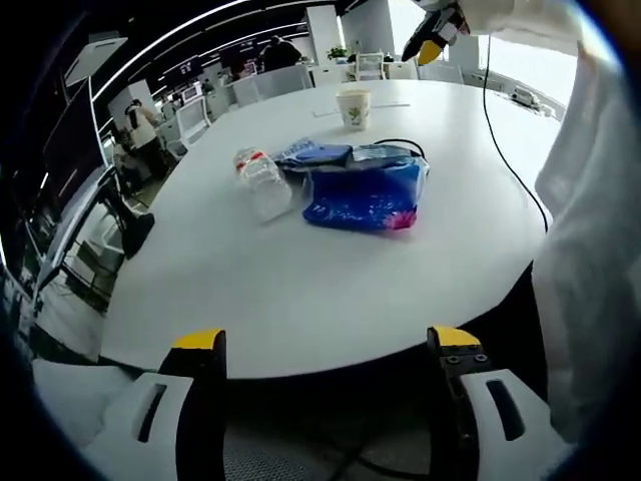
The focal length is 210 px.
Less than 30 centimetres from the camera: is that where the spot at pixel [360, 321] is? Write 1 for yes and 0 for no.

1

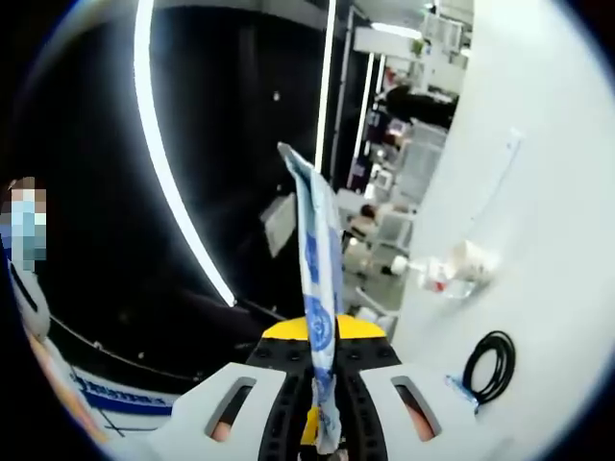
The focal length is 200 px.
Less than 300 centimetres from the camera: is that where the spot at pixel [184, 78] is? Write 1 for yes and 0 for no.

1

